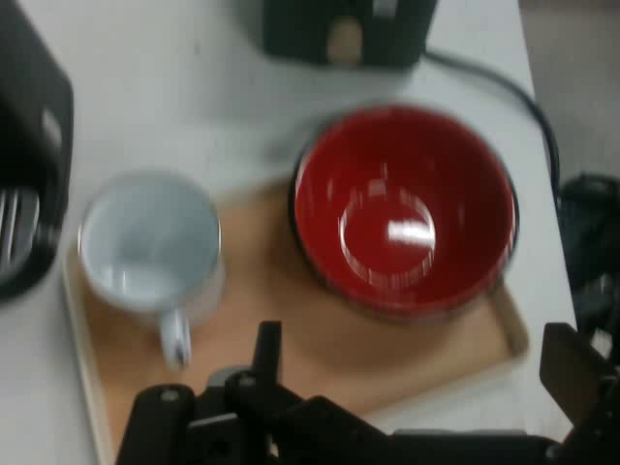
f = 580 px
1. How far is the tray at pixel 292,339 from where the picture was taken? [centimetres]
42.5 centimetres.
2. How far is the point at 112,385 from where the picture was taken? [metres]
Estimated at 0.408 metres.
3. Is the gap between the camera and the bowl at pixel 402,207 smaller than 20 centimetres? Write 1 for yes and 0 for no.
0
